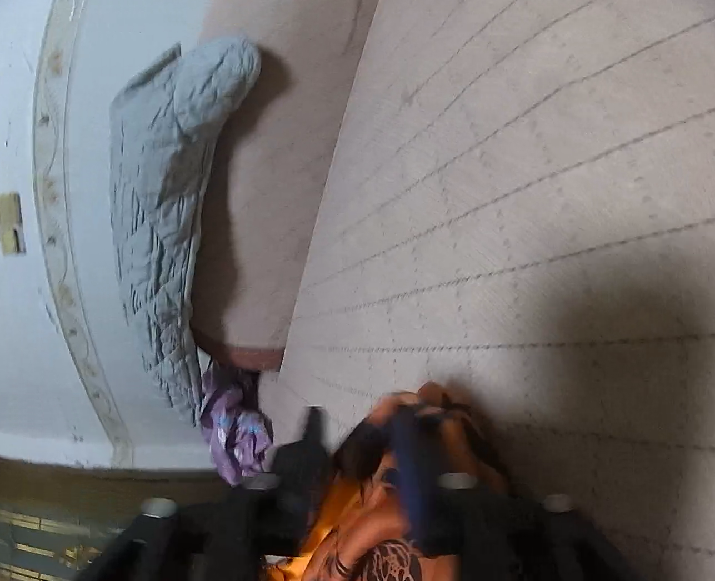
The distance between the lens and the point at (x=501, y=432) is 13.4 centimetres.
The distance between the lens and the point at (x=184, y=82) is 30.0 centimetres.
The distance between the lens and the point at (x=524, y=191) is 13.3 centimetres.
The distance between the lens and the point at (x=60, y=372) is 77.3 centimetres.
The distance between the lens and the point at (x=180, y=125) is 31.5 centimetres.
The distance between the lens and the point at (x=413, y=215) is 21.5 centimetres.
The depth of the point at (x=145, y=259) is 38.0 centimetres.
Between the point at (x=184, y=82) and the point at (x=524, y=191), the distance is 37.0 centimetres.
